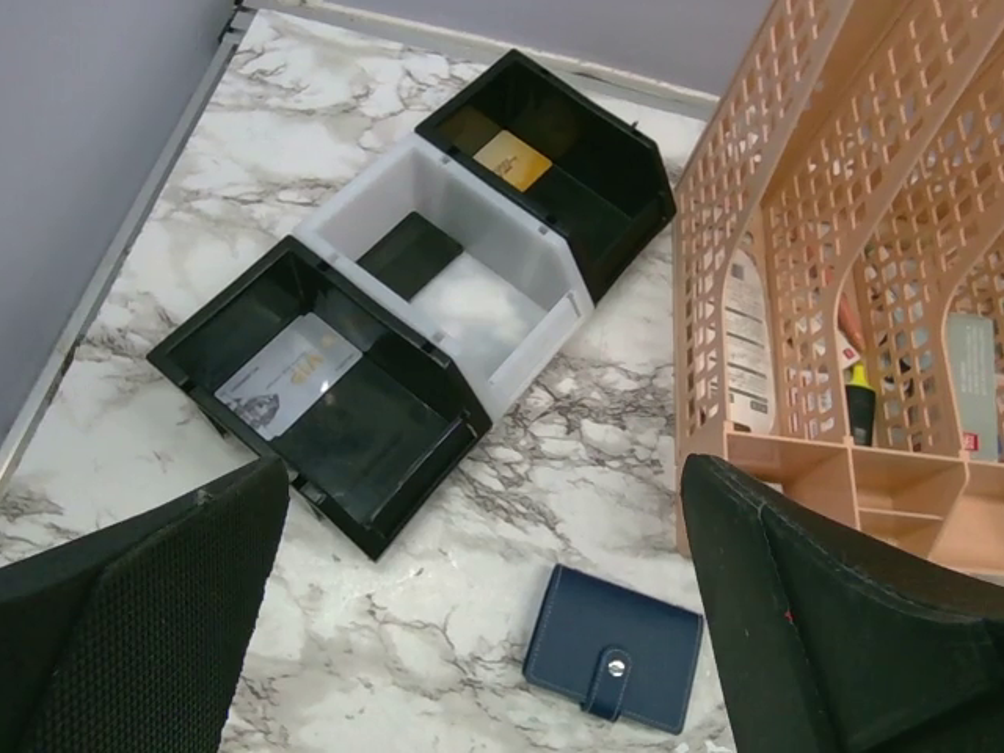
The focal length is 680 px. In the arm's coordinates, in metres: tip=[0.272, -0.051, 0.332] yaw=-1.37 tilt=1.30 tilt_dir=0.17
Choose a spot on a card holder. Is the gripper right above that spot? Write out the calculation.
Card holder: pixel (615, 642)
Spot straight below the gripper: (440, 614)
Gap right in the image ~ 0.111 m
Gap up in the image ~ -0.017 m
Image right, in the arm's axes = (cos(yaw), sin(yaw)) = (cos(-1.37), sin(-1.37)) = (0.199, -0.980)
Image up, in the arm's axes = (-sin(yaw), cos(yaw)) = (0.980, 0.199)
Move = gap right * image right + gap up * image up = 0.111 * (0.199, -0.980) + (-0.017) * (0.980, 0.199) = (0.005, -0.112) m
New position = tip + move = (0.272, -0.051) + (0.005, -0.112) = (0.277, -0.163) m
Distance to move = sqrt(0.005**2 + (-0.112)**2) = 0.112 m
Lined up (within 0.02 m)? 0.112 >= 0.02, so no
